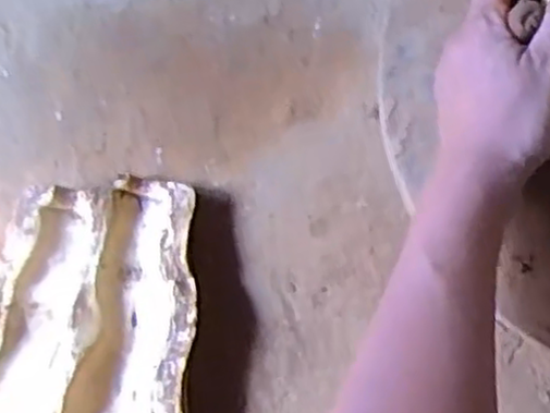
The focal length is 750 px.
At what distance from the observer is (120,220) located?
75.7cm

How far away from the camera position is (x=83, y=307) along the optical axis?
73.6 centimetres

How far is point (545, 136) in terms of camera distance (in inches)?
15.00

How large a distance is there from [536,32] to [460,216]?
0.11 metres

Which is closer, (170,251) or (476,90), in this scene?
(476,90)

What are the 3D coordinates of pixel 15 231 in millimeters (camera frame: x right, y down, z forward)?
(-232, 20, 747)

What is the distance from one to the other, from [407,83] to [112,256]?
0.38m

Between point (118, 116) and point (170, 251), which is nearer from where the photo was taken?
point (170, 251)

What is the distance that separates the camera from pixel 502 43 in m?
0.39

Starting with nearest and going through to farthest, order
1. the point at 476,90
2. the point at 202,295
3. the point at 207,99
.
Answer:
the point at 476,90 → the point at 202,295 → the point at 207,99

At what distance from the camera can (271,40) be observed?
0.79 metres

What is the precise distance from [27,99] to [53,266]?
0.592 ft

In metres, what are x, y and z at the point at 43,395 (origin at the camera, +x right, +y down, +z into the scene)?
(-0.198, 0.163, 0.727)

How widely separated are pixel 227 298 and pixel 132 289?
3.52 inches

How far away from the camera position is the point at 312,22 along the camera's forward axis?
78.3 centimetres

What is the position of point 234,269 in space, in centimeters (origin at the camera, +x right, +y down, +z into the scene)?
(-3.6, 5.9, 75.5)

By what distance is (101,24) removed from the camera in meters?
0.82

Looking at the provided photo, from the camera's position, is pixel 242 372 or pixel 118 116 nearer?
pixel 242 372

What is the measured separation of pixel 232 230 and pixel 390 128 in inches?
12.31

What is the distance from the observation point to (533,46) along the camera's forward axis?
384 mm

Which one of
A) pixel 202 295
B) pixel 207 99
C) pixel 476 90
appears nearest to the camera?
pixel 476 90

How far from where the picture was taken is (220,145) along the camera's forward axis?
78.6 centimetres

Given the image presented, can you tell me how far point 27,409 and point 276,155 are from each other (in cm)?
31.5
